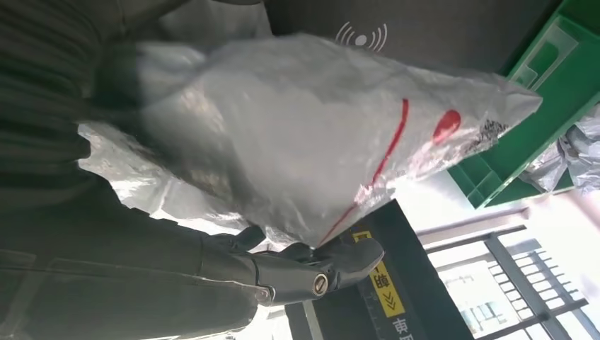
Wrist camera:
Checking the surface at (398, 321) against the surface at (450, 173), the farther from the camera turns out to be the surface at (450, 173).
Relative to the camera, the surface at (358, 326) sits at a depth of 30.9 cm.
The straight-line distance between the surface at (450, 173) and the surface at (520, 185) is 14.6 cm.
